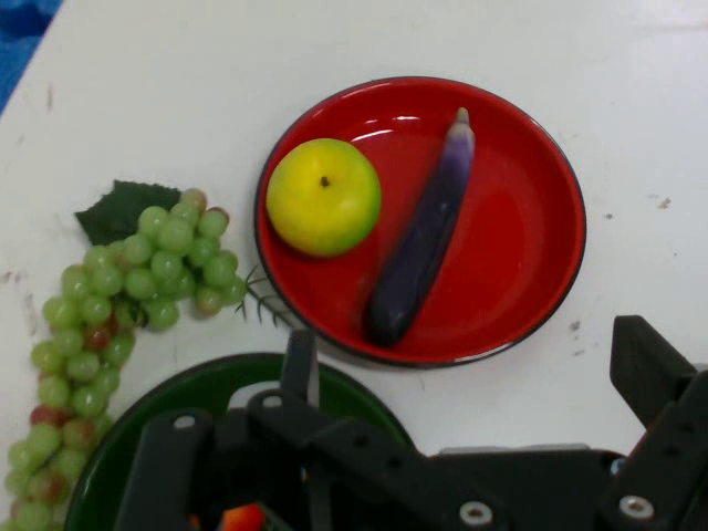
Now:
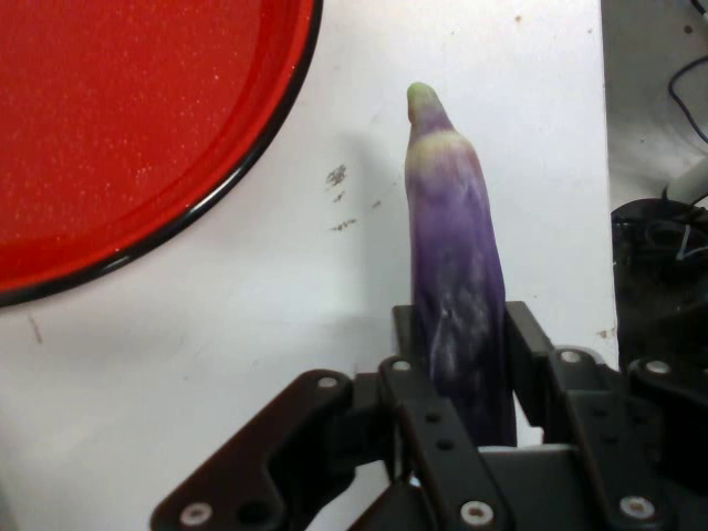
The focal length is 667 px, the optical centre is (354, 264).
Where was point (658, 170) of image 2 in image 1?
out of view
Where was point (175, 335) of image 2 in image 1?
[491, 404]
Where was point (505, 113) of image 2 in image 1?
[669, 310]
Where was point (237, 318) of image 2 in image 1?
[523, 400]
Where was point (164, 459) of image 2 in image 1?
hidden
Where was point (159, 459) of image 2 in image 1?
hidden
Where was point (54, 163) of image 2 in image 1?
[436, 308]
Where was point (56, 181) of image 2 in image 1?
[437, 317]
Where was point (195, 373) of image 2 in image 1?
[501, 425]
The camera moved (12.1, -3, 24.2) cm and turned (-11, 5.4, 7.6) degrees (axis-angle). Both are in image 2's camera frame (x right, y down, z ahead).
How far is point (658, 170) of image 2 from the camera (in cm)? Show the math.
In image 1: out of view, so can't triangulate
Estimated depth ≈ 94.8 cm
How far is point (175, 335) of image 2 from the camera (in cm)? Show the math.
In image 1: (491, 404)
Lens distortion: small
Without the rotation = (491, 404) rotated by (11, -5.4, -7.6) degrees = (433, 259)
Disparity in x = 433 - 175 = 258 px
Pixels from centre = 433 - 354 = 79 px
Depth = (focal length × move right - pixels from centre × move ahead) / disparity = (667 × 12.1 - 79 × 24.2) / 258 = (8070.7 - 1911.8) / 258 = 6158.9 / 258 = 23.9 cm
